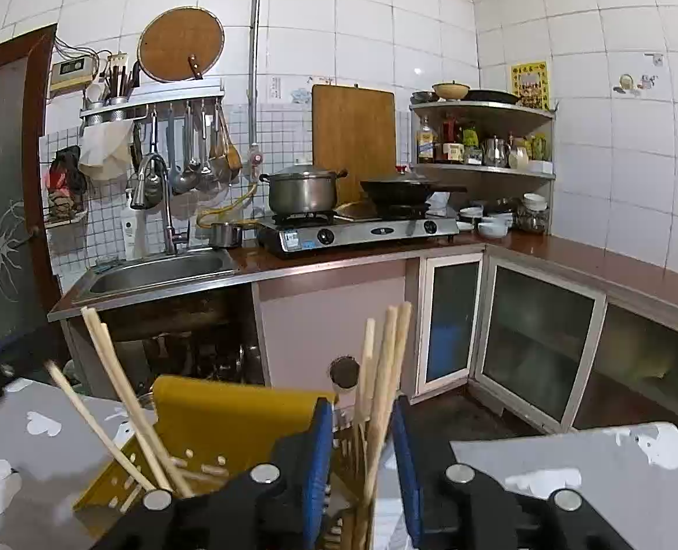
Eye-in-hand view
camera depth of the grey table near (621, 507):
0.20 m.
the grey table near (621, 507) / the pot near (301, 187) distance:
1.18 m.
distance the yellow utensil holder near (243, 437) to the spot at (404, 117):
1.85 m.
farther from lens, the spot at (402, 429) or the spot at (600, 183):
The spot at (600, 183).
